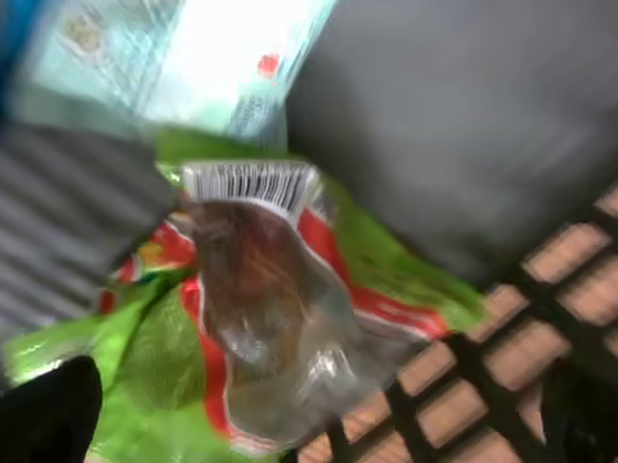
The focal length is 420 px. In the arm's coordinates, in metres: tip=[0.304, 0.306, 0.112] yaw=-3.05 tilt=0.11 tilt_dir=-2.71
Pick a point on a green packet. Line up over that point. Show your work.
Green packet: pixel (319, 272)
Spot straight below the gripper: (296, 265)
Error right in the picture ≈ 0.008 m
Error up in the picture ≈ -0.002 m
Picture right, in the arm's axes = (cos(yaw), sin(yaw)) = (cos(-3.05), sin(-3.05)) = (-0.996, -0.091)
Picture up, in the arm's axes = (-sin(yaw), cos(yaw)) = (0.091, -0.996)
Move = error right · picture right + error up · picture up = 0.008 · (-0.996, -0.091) + (-0.002) · (0.091, -0.996) = (-0.008, 0.001) m
Target = tip + move = (0.304, 0.306) + (-0.008, 0.001) = (0.296, 0.307) m
Distance to move = √((-0.008)² + 0.001²) = 0.008 m
Already lined up (within 0.02 m)? 0.008 < 0.02, so yes
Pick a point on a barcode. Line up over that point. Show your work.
Barcode: pixel (271, 181)
Spot straight below the gripper: (296, 265)
Error right in the picture ≈ -0.007 m
Error up in the picture ≈ 0.029 m
Picture right, in the arm's axes = (cos(yaw), sin(yaw)) = (cos(-3.05), sin(-3.05)) = (-0.996, -0.091)
Picture up, in the arm's axes = (-sin(yaw), cos(yaw)) = (0.091, -0.996)
Move = error right · picture right + error up · picture up = -0.007 · (-0.996, -0.091) + 0.029 · (0.091, -0.996) = (0.010, -0.028) m
Target = tip + move = (0.304, 0.306) + (0.010, -0.028) = (0.314, 0.278) m
Distance to move = √(0.010² + (-0.028)²) = 0.030 m
Already lined up (within 0.02 m)? 0.030 ≥ 0.02, so no
